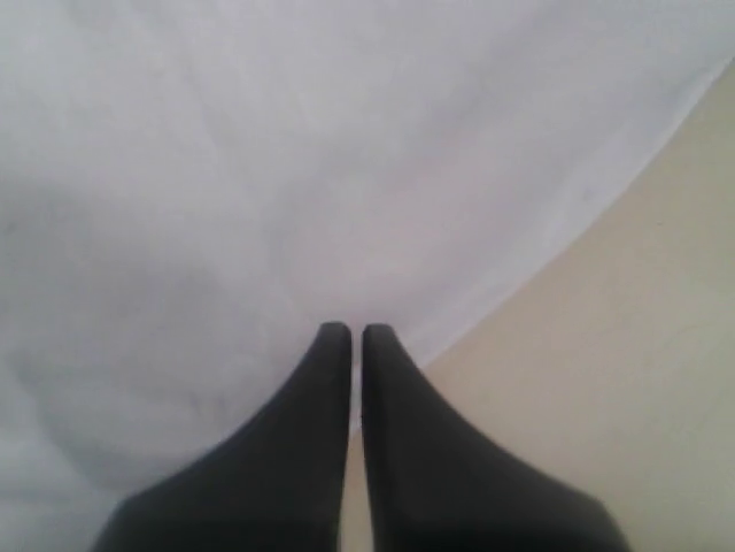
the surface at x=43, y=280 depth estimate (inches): 4.9
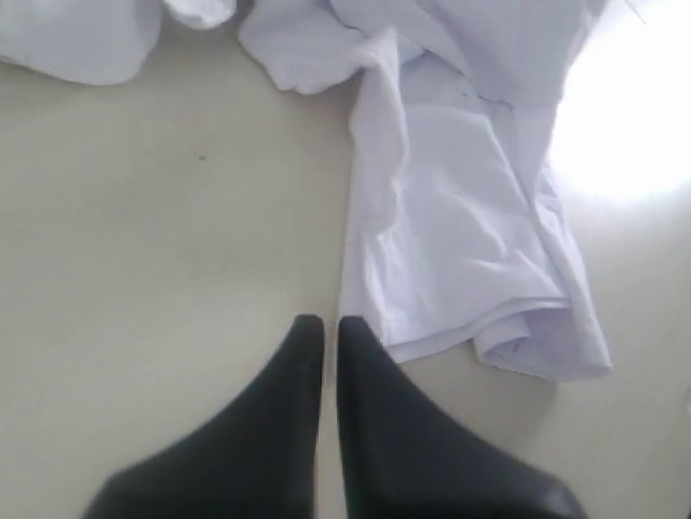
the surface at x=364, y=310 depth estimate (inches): 12.1
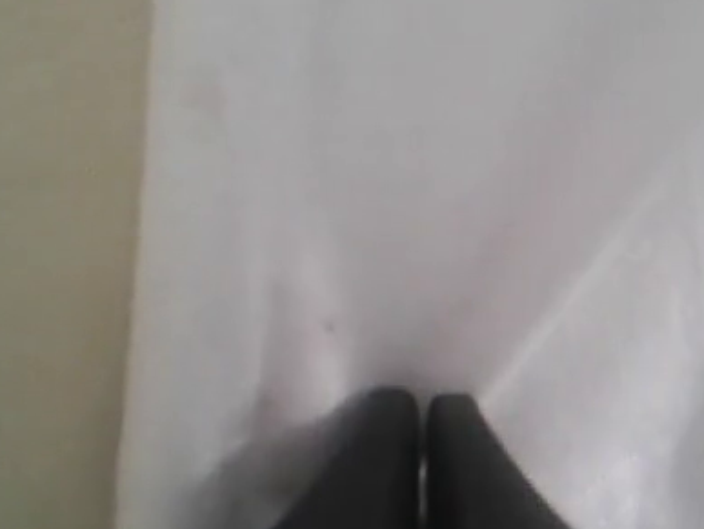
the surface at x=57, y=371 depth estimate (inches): 4.4
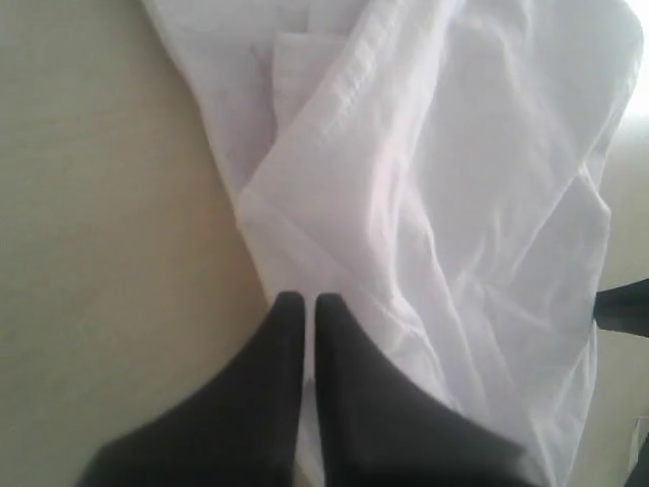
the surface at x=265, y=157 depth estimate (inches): 6.9
